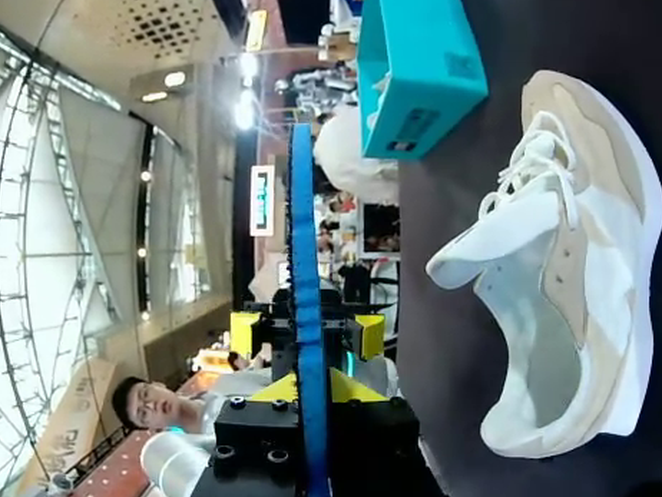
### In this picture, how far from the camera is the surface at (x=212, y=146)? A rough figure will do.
It's 628 cm away.

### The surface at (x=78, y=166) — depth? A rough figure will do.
Somewhere near 385 cm.

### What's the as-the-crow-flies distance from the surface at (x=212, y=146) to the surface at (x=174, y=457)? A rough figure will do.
Roughly 695 cm.

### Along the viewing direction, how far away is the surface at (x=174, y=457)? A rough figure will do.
Maybe 36 cm.

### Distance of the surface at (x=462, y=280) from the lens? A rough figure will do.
Its depth is about 17 cm.

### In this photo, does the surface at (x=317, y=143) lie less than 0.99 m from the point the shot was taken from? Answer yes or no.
no

